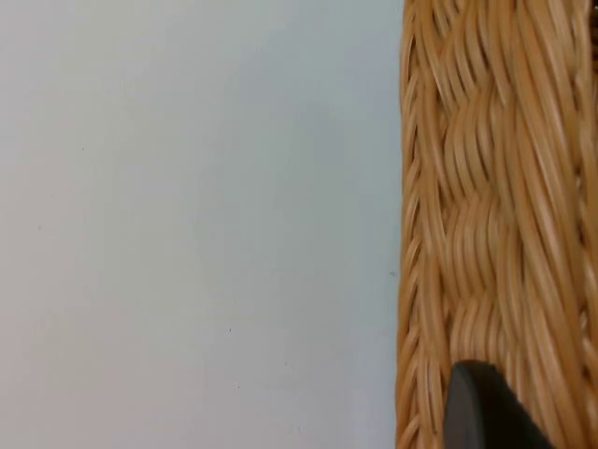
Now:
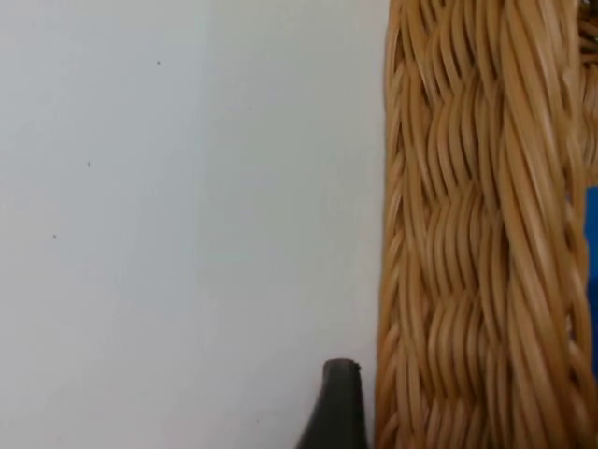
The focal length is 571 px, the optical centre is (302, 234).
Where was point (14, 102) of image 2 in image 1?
[5, 174]
